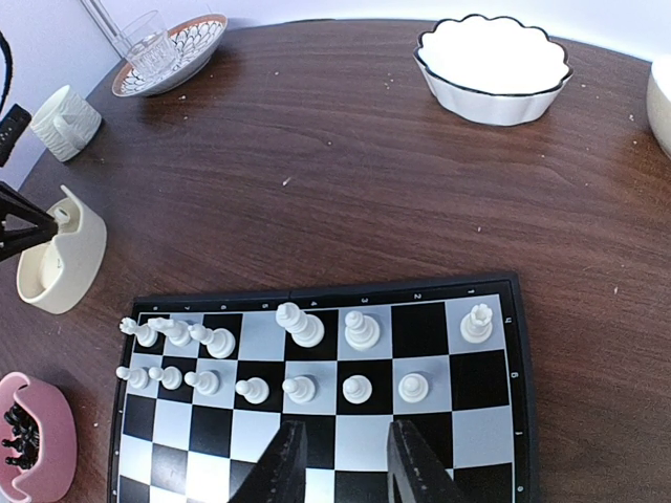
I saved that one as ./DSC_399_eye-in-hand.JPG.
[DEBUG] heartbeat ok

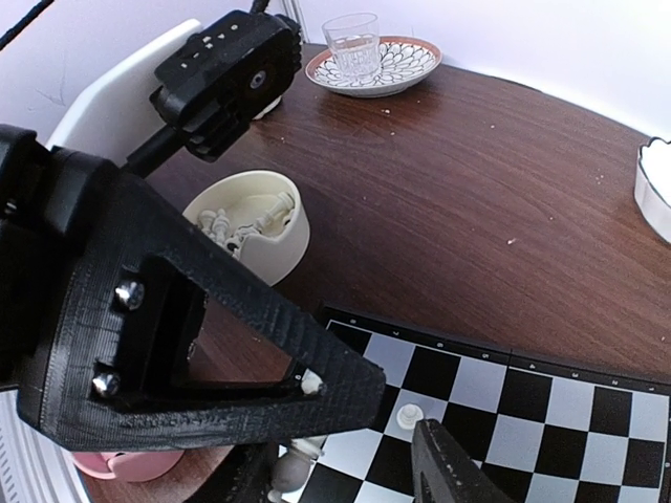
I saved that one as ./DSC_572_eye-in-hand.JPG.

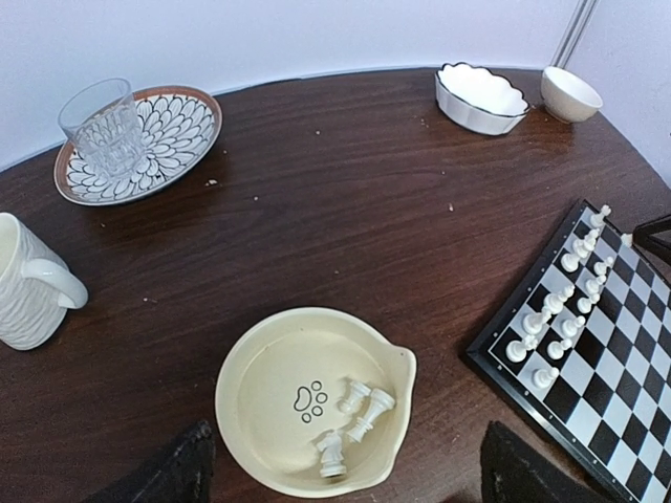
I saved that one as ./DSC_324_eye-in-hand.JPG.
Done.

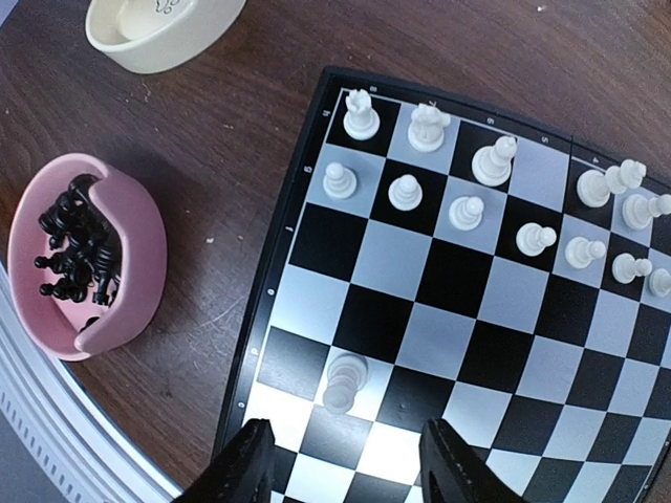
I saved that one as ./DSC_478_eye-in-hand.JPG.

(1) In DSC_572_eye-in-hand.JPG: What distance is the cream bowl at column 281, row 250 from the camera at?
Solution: Maybe 287 millimeters.
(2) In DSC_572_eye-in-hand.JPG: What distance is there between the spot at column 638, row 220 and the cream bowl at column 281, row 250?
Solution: Roughly 343 millimeters.
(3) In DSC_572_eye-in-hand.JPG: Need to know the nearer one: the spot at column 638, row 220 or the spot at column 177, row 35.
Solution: The spot at column 177, row 35.
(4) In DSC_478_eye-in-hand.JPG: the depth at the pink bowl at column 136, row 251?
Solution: 164 millimeters or so.
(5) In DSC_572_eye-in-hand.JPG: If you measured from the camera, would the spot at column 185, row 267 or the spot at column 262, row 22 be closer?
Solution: Going with the spot at column 185, row 267.
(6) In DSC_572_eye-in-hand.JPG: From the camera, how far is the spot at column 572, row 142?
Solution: Roughly 348 millimeters.
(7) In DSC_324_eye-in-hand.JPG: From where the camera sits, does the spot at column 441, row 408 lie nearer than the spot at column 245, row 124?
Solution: Yes.
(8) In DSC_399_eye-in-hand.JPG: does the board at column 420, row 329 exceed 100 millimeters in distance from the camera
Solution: Yes.
